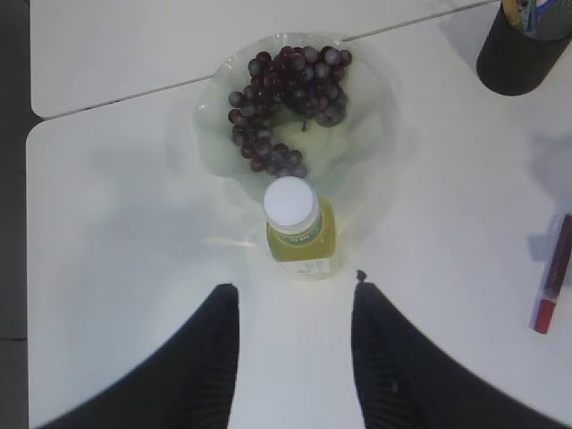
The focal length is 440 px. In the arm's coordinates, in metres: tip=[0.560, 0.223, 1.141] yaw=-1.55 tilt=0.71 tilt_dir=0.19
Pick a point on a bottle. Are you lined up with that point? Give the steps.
Bottle: at (300, 227)
Where the gripper would land if lowered straight down: (336, 342)
Offset right in the picture ≈ -0.018 m
Offset up in the picture ≈ 0.075 m
Picture right, in the arm's axes = (cos(yaw), sin(yaw)) = (cos(-1.55), sin(-1.55)) = (0.021, -1.000)
Picture up, in the arm's axes = (-sin(yaw), cos(yaw)) = (1.000, 0.021)
Move = offset right × picture right + offset up × picture up = -0.018 × (0.021, -1.000) + 0.075 × (1.000, 0.021) = (0.075, 0.020) m
New position = tip + move = (0.560, 0.223) + (0.075, 0.020) = (0.635, 0.243) m
Length of the move = √(0.075² + 0.020²) = 0.078 m
Lined up (within 0.02 m)? 0.078 ≥ 0.02, so no
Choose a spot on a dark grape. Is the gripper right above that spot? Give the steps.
Dark grape: at (332, 57)
Where the gripper would land if lowered straight down: (336, 342)
Offset right in the picture ≈ 0.005 m
Offset up in the picture ≈ 0.306 m
Picture right, in the arm's axes = (cos(yaw), sin(yaw)) = (cos(-1.55), sin(-1.55)) = (0.021, -1.000)
Picture up, in the arm's axes = (-sin(yaw), cos(yaw)) = (1.000, 0.021)
Move = offset right × picture right + offset up × picture up = 0.005 × (0.021, -1.000) + 0.306 × (1.000, 0.021) = (0.306, 0.001) m
New position = tip + move = (0.560, 0.223) + (0.306, 0.001) = (0.866, 0.224) m
Length of the move = √(0.306² + 0.001²) = 0.306 m
Lined up (within 0.02 m)? 0.306 ≥ 0.02, so no
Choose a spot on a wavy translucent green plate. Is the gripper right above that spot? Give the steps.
Wavy translucent green plate: at (332, 151)
Where the gripper would land if lowered straight down: (336, 342)
Offset right in the picture ≈ 0.001 m
Offset up in the picture ≈ 0.223 m
Picture right, in the arm's axes = (cos(yaw), sin(yaw)) = (cos(-1.55), sin(-1.55)) = (0.021, -1.000)
Picture up, in the arm's axes = (-sin(yaw), cos(yaw)) = (1.000, 0.021)
Move = offset right × picture right + offset up × picture up = 0.001 × (0.021, -1.000) + 0.223 × (1.000, 0.021) = (0.223, 0.004) m
New position = tip + move = (0.560, 0.223) + (0.223, 0.004) = (0.783, 0.227) m
Length of the move = √(0.223² + 0.004²) = 0.223 m
Lined up (within 0.02 m)? 0.223 ≥ 0.02, so no
